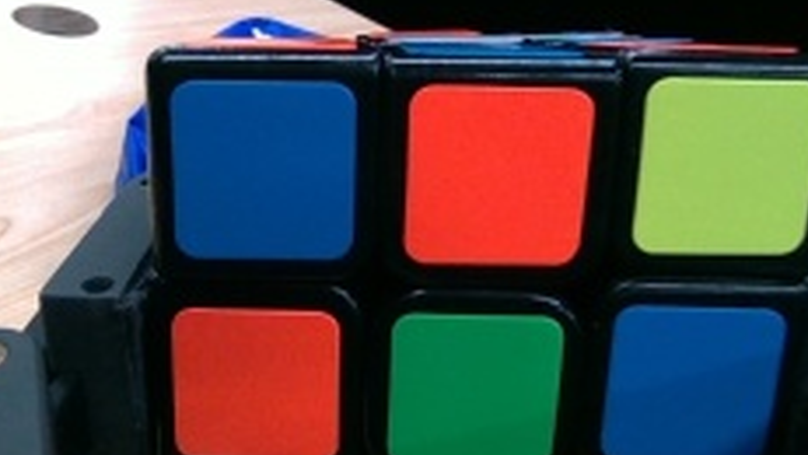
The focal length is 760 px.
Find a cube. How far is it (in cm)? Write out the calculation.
Position in the image: (480, 344)
Opposite edges: (389, 388), (556, 394)
Size in the image = sqrt((556 - 389)**2 + (394 - 388)**2) = 167 px
Actual size ~ 1.7 cm
Depth = focal length * actual size / size in the image = 760 * 1.7 / 167 = 7.7 cm
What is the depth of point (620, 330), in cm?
7.3
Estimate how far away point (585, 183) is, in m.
0.071
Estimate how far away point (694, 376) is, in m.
0.073
